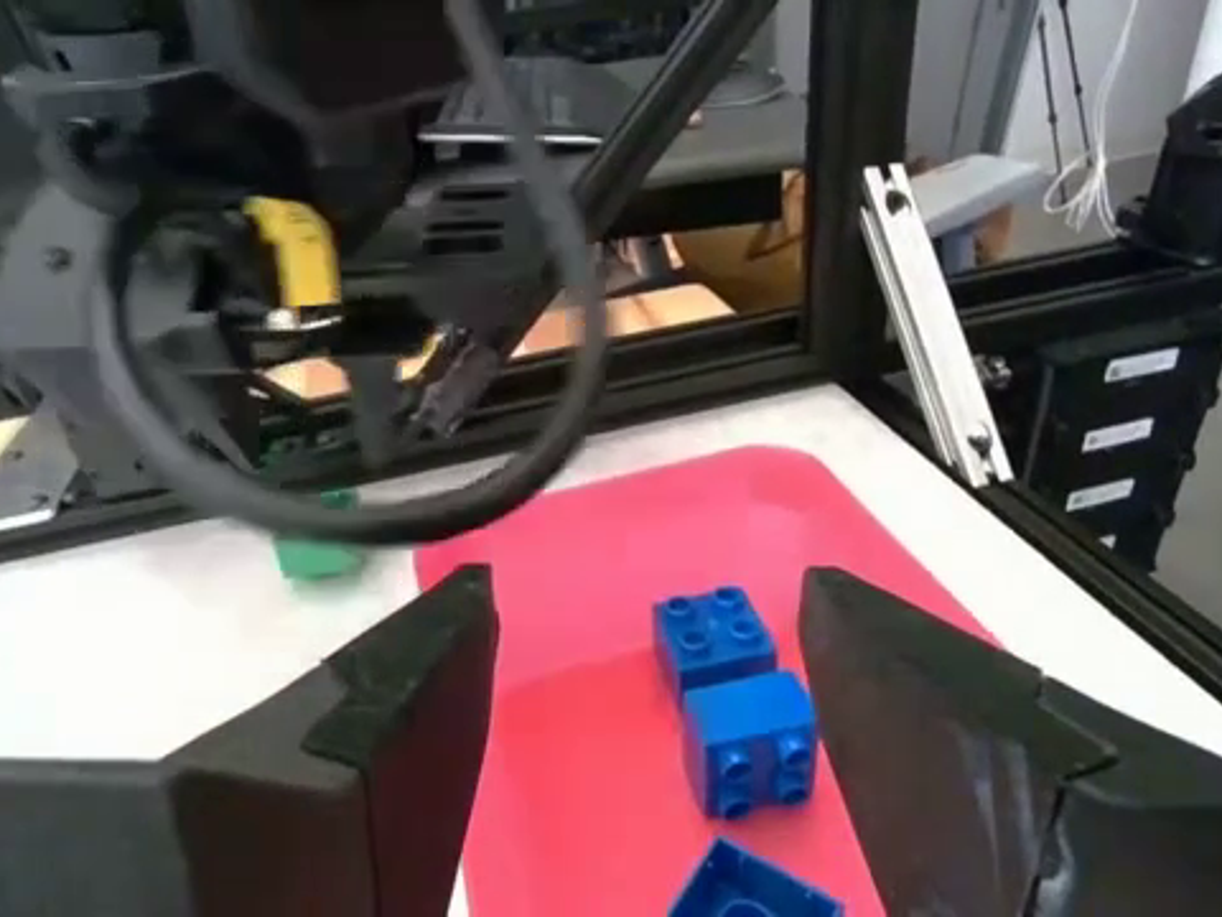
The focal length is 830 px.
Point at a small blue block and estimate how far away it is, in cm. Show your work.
Pixel: (752, 714)
Edges: (736, 680), (765, 804)
Apparent size = sqrt((765 - 736)^2 + (804 - 680)^2) = 127 px
True size: about 3.4 cm
Depth = focal length * true size / apparent size = 830 * 3.4 / 127 = 22.2 cm
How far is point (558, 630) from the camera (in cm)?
28.7
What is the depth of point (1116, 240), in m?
0.485
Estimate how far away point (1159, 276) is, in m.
0.454
